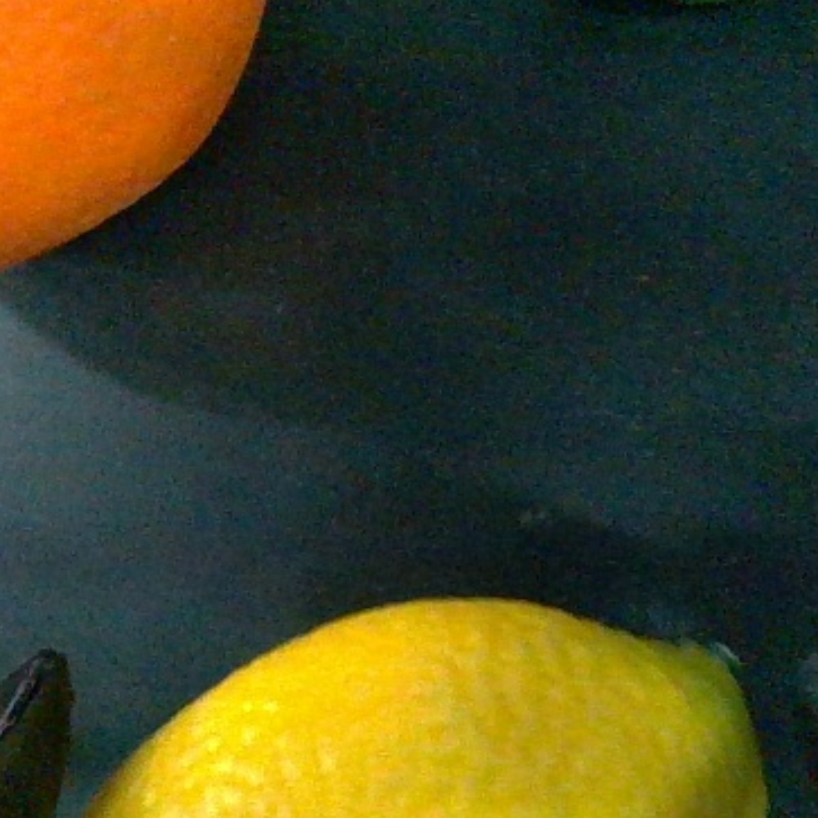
The TCP must translate sideways to align with the lemon @ x=467, y=807, by 0.2 cm to the right.
